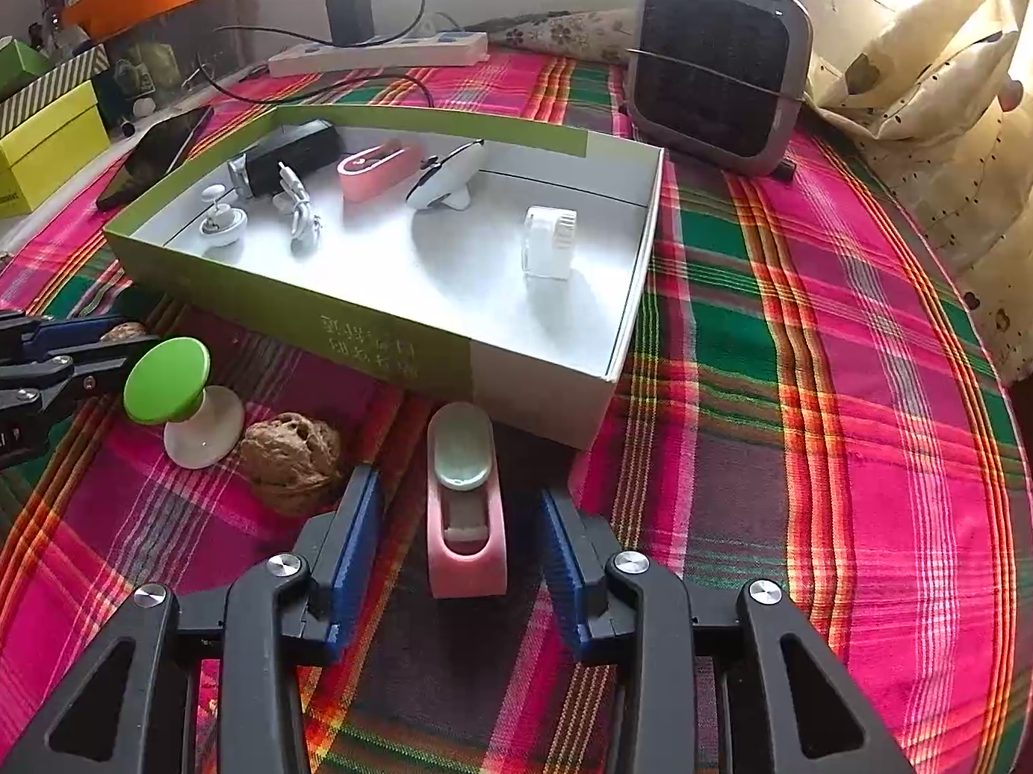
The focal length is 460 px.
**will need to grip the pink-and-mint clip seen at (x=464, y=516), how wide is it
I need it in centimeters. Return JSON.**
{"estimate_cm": 1.7}

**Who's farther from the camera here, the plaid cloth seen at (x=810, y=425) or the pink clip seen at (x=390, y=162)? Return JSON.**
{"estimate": "pink clip"}

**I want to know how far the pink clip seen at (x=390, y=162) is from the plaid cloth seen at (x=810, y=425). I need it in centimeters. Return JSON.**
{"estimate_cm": 22.5}

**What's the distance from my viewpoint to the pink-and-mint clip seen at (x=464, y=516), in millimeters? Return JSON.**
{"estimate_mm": 101}

